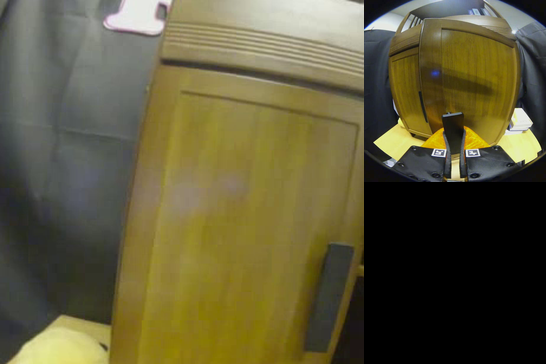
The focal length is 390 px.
Question: Going by depth from the camera, is the tall brown wooden shoe cabinet at pixel column 288, row 181 the nearer one relative to the spot at column 96, row 1?
Answer: yes

Question: Is the spot at column 216, row 109 less than 0.26 m from the camera?
Answer: no

Question: Please report the distance between the lens and the spot at column 167, row 236. (in metres) Round it.
Answer: 0.43

Question: From the camera, how far is the spot at column 3, row 64? (in metres) Round it.
Answer: 0.97

Question: What's the range from the camera to the spot at column 298, row 55? (in metres) Round it.
Answer: 0.42

